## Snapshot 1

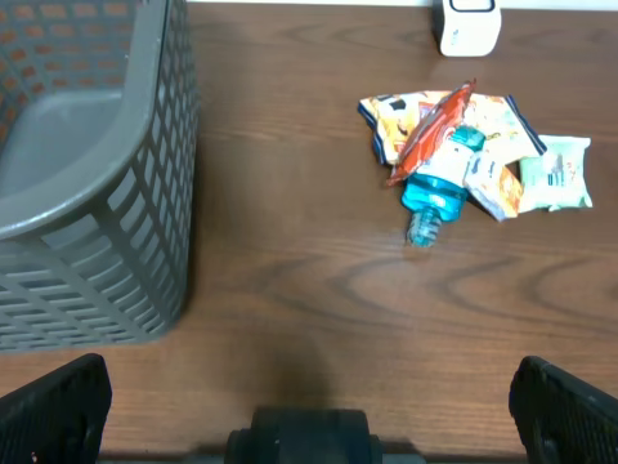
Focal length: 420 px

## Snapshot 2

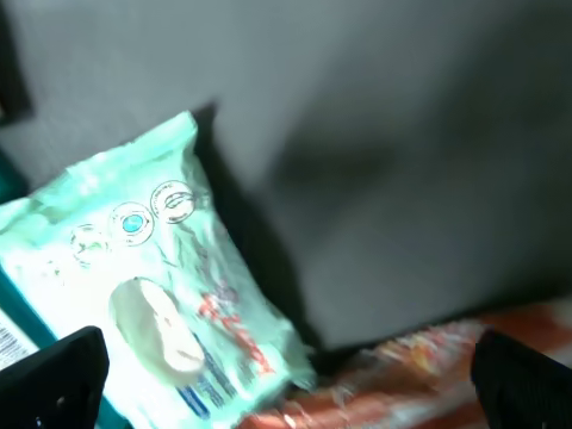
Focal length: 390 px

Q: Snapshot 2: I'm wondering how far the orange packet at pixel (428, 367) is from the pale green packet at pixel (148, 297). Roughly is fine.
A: Approximately 117 mm.
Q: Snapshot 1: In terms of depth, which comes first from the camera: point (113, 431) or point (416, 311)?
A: Point (113, 431).
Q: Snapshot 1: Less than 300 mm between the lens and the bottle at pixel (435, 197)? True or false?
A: False.
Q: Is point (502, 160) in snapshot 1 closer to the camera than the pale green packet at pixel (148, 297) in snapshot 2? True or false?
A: False.
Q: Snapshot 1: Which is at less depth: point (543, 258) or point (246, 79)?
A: Point (543, 258).
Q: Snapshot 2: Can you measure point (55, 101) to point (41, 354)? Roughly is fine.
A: Approximately 99 mm.
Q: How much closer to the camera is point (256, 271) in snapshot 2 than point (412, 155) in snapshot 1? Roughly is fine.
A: 317 mm.
